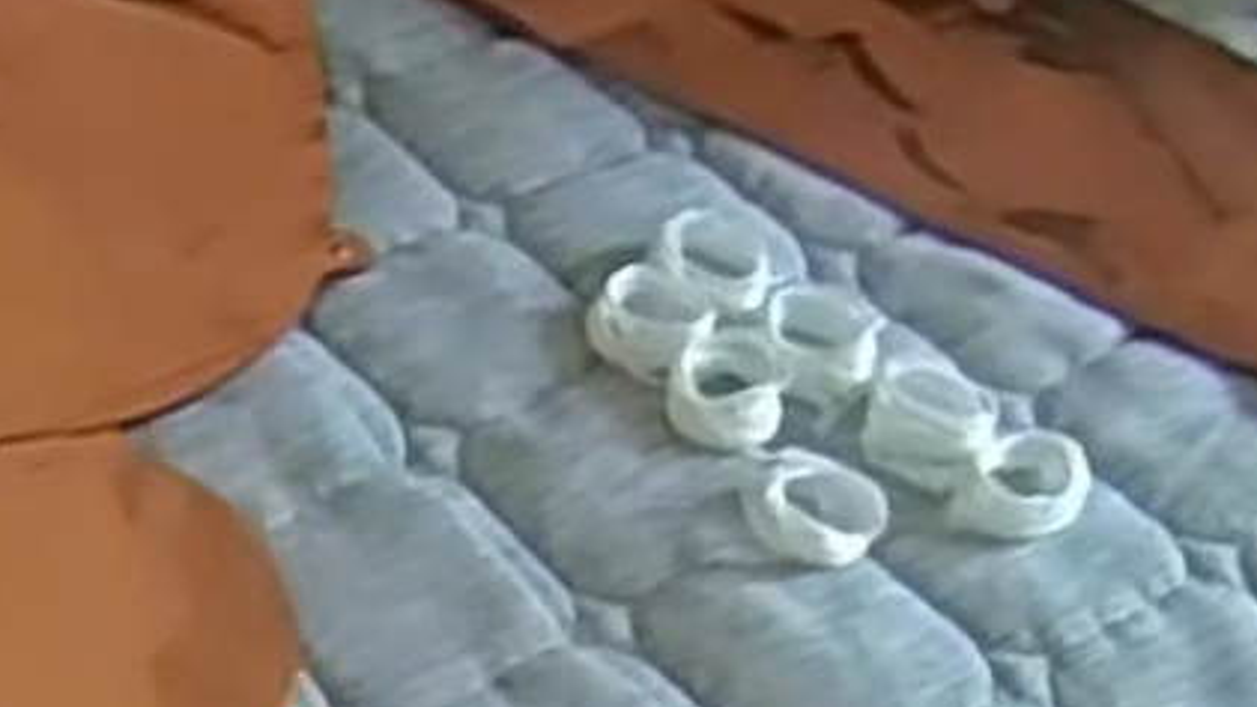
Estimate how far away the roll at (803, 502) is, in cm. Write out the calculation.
Opposite edges: (738, 508), (889, 508)
True size ≈ 3.5 cm
Size in pixels = 889 - 738 = 151 px
Focal length ≈ 2340 px
Depth = focal length * true size / size in pixels = 2340 * 3.5 / 151 = 54.2 cm
